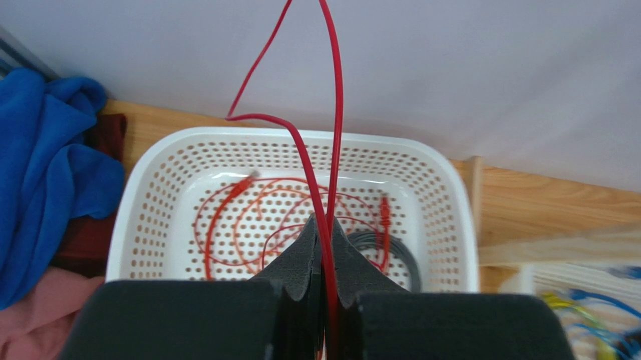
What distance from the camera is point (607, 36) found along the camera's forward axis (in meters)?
0.228

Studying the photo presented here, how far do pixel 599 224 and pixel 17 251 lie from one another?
69.0 centimetres

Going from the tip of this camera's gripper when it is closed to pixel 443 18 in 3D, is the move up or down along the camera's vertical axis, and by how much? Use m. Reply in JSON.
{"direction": "up", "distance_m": 0.139}

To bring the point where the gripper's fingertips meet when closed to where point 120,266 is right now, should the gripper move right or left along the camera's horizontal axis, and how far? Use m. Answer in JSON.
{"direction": "left", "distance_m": 0.190}

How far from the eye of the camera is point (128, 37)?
306 millimetres

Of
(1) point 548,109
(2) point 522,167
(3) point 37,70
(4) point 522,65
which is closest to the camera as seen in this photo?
(4) point 522,65

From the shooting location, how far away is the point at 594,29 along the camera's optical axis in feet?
0.733

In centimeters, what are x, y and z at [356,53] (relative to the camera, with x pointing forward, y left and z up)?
(28.1, -2.8, 11.3)

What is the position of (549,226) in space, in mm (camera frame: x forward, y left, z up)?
(445, -310, -60)

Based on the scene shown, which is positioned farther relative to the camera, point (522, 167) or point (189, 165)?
point (522, 167)

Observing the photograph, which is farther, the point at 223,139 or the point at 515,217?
the point at 515,217

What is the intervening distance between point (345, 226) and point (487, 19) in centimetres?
26.4

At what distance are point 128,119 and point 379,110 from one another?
1.079 ft

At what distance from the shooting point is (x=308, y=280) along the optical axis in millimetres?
76

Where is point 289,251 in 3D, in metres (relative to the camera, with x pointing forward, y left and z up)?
(0.098, 0.011, -0.021)

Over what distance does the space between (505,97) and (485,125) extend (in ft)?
0.188

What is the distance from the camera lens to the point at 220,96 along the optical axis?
38.5 cm

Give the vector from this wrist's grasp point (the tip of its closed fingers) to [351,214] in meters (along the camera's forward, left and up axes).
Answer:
(0.265, -0.035, -0.021)

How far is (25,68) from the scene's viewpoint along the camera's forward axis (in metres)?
0.329

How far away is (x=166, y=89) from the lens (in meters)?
0.390

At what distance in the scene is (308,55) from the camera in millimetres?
293

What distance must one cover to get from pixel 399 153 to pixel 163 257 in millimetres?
297

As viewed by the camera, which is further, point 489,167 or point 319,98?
point 489,167

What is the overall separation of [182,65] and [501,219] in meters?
0.438

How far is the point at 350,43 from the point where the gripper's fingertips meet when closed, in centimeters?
18.5

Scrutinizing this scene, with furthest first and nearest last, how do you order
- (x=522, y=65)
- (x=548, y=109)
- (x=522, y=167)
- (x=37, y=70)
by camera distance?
(x=522, y=167)
(x=37, y=70)
(x=548, y=109)
(x=522, y=65)

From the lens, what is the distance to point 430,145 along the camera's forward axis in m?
0.426
